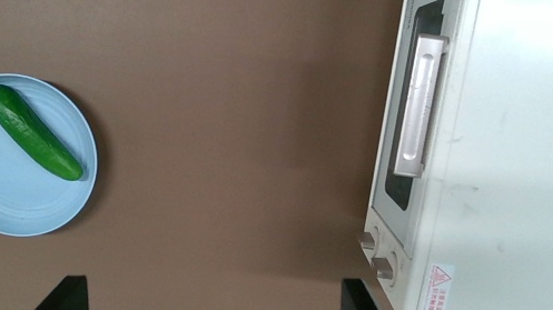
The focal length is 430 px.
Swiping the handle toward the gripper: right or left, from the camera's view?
left

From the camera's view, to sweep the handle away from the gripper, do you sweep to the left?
no

